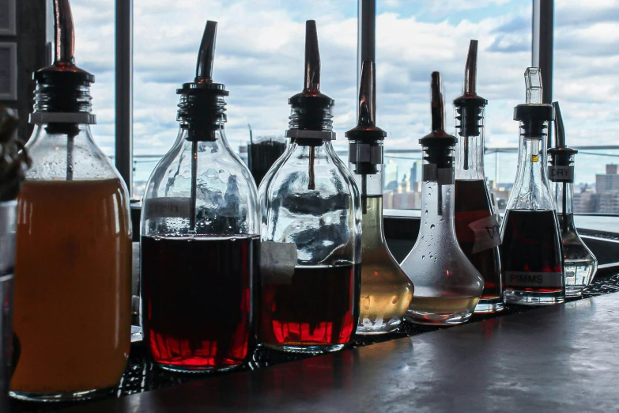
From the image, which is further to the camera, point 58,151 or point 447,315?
point 447,315

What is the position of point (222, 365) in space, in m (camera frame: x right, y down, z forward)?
(-0.06, 0.12, 0.50)

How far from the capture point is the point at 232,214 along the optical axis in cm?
52

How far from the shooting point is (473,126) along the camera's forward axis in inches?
30.3

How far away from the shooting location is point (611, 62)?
178 inches

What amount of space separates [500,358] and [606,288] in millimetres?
509

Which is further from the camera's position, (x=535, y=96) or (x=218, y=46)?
(x=218, y=46)

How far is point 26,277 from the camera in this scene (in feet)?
1.35

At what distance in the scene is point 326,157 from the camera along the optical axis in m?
0.59

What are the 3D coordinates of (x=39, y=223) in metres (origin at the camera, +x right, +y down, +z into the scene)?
(-0.17, 0.01, 0.42)

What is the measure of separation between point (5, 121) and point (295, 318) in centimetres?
32

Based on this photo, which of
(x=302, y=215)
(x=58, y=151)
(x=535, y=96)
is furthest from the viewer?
(x=535, y=96)

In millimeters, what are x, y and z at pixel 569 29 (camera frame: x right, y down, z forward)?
(1654, -1124, 4324)

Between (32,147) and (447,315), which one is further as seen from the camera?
(447,315)

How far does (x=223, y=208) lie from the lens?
0.52 m

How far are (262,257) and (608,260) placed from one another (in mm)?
1616

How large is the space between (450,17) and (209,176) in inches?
166

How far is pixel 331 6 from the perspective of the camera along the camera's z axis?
4344 millimetres

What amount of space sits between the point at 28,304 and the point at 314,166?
262 mm

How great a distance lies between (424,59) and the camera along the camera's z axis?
4.46 meters

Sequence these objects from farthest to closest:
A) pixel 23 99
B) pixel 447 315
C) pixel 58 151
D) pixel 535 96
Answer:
pixel 23 99, pixel 535 96, pixel 447 315, pixel 58 151

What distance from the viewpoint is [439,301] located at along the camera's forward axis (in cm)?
70

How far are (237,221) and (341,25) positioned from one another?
13.1 ft
